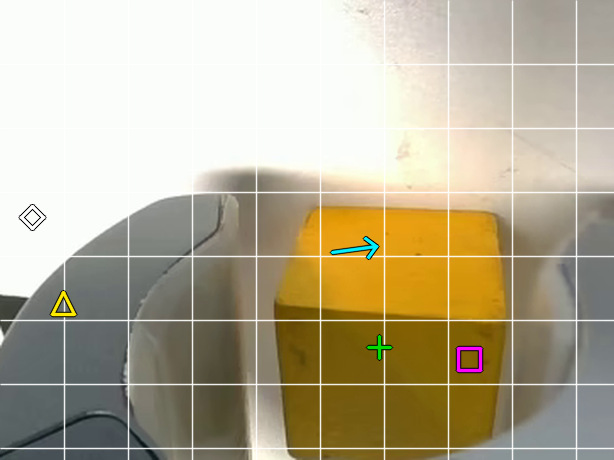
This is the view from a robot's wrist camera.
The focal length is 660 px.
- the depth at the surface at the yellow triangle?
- about 0.090 metres
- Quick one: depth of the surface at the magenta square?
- about 0.115 metres
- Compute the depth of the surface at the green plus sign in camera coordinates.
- about 0.117 metres
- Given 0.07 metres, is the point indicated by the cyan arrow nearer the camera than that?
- no
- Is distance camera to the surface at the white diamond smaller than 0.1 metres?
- no
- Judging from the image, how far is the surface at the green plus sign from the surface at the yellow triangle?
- about 0.056 metres
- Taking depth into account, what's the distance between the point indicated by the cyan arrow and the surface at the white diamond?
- about 0.096 metres
